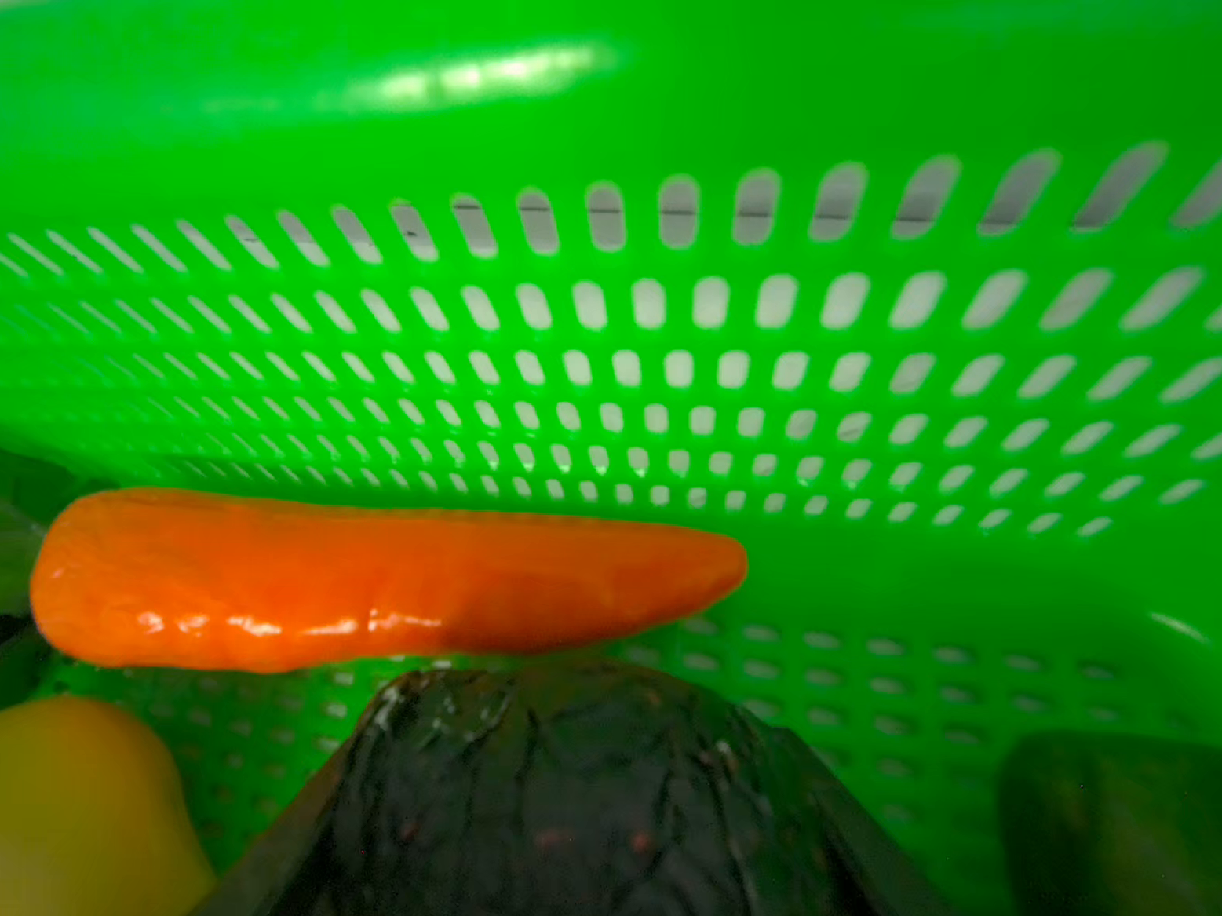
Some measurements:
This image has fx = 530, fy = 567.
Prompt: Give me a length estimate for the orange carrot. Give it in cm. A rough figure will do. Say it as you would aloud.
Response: thirteen centimetres

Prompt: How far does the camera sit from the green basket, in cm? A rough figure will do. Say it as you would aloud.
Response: six centimetres

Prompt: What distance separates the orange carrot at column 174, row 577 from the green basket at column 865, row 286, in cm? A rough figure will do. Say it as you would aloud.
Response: twelve centimetres

